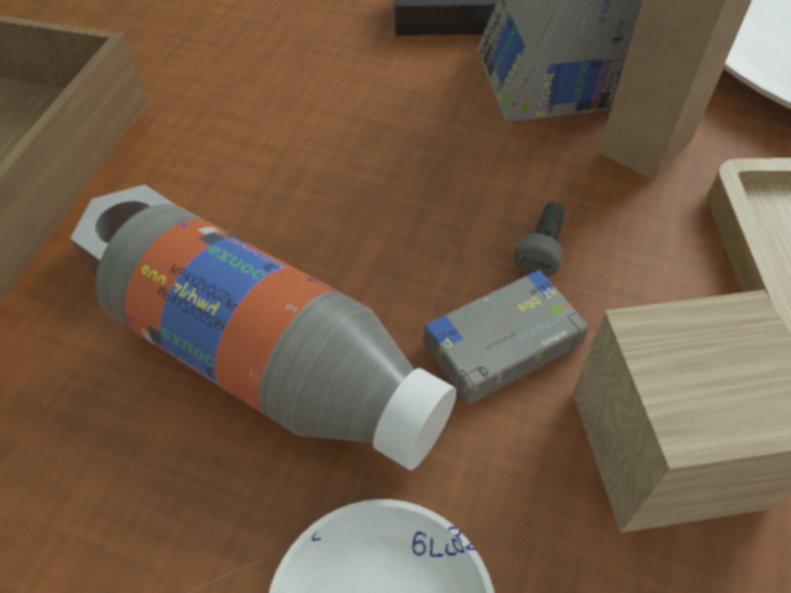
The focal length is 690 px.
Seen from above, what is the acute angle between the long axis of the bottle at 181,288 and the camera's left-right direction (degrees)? approx. 33°
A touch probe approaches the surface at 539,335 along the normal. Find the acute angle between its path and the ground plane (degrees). approx. 90°
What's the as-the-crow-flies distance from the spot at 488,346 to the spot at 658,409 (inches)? approx. 2.9 inches
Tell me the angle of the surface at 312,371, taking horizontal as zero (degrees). approx. 39°
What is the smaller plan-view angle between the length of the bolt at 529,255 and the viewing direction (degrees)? approx. 23°
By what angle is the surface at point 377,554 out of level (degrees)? approx. 0°
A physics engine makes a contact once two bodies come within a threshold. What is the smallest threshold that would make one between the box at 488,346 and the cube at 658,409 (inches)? approx. 0.6 inches
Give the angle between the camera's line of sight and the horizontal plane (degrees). approx. 53°
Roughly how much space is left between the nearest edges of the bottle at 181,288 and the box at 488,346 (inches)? approx. 0.5 inches
